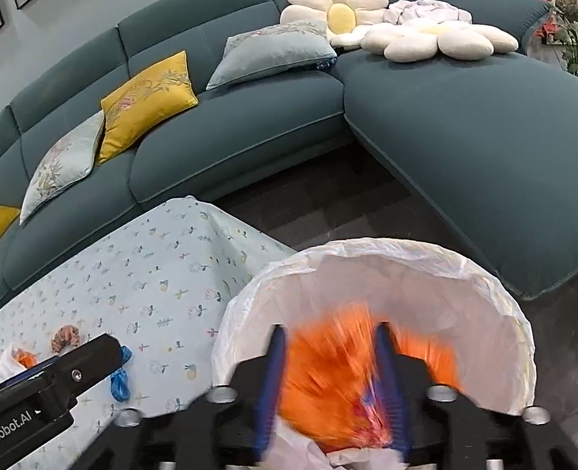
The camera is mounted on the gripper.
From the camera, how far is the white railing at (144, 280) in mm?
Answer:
No white railing in view, so I can't say.
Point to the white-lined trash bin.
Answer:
(497, 306)
